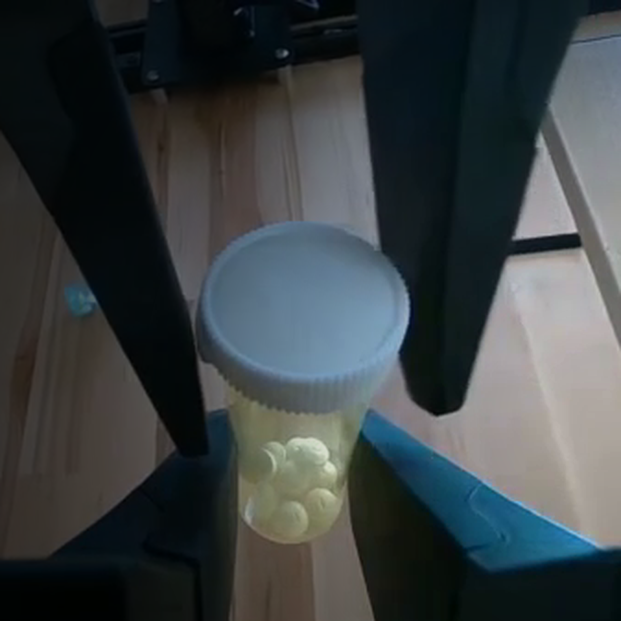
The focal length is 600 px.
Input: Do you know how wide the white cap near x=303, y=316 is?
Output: The white cap near x=303, y=316: about 1.0in.
